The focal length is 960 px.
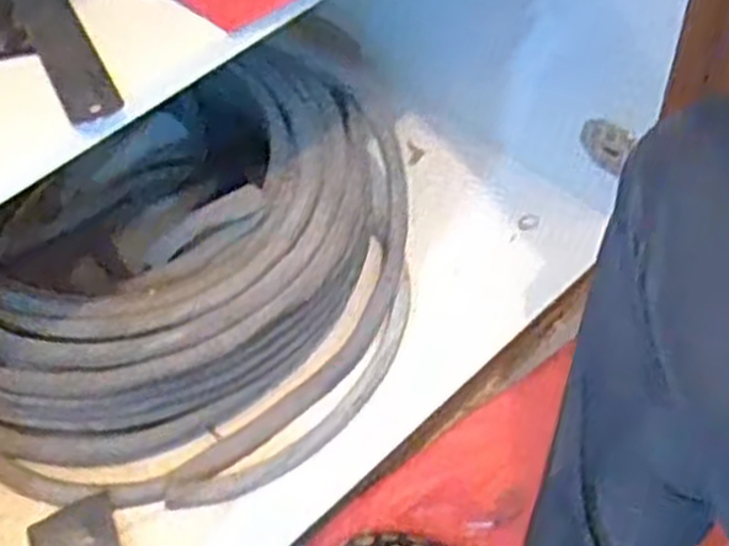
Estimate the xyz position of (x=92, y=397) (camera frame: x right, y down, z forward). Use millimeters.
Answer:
(-196, 90, 691)

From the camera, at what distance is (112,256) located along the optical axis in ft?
2.844

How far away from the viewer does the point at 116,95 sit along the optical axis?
462 mm

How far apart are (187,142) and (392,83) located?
220 millimetres

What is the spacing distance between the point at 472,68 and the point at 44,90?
52.5 centimetres

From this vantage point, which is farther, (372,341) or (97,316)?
(372,341)

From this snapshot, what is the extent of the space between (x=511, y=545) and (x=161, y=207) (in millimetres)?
432

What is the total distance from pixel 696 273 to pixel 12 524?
0.535 metres

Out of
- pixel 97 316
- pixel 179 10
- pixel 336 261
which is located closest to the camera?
pixel 179 10

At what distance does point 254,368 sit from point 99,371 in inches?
4.72

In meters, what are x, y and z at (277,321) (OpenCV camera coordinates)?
(-0.066, 0.036, 0.725)

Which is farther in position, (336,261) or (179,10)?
(336,261)

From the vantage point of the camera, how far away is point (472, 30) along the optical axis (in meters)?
0.869

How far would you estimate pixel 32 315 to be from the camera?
694mm

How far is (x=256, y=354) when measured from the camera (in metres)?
0.734

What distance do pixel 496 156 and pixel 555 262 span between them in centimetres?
11.6

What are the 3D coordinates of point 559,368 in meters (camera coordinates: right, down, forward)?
(0.166, 0.081, 0.829)

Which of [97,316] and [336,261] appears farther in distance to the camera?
[336,261]

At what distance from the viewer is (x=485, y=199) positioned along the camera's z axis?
0.896 metres

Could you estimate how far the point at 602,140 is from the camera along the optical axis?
0.818 metres

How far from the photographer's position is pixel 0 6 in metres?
0.509

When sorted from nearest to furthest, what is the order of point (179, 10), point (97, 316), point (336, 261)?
point (179, 10) → point (97, 316) → point (336, 261)

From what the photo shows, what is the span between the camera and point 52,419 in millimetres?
711
